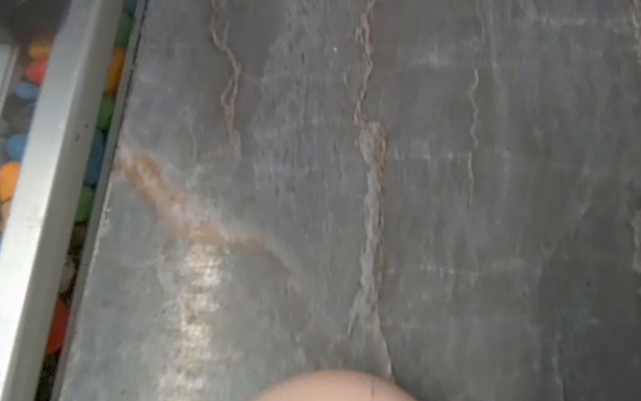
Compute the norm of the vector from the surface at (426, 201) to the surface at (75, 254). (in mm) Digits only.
80
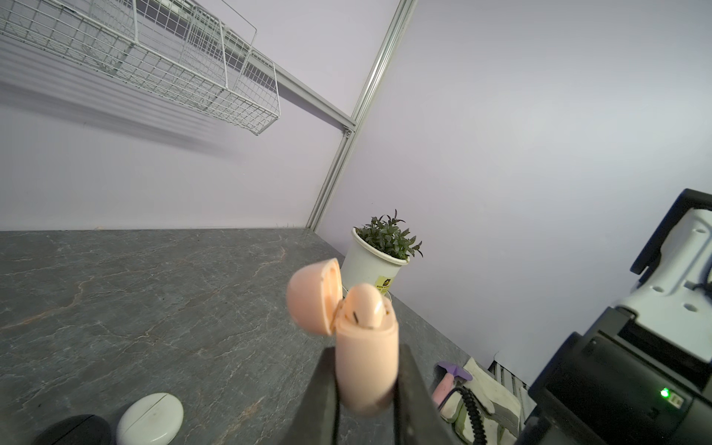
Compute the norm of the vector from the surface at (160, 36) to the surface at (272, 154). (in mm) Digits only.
325
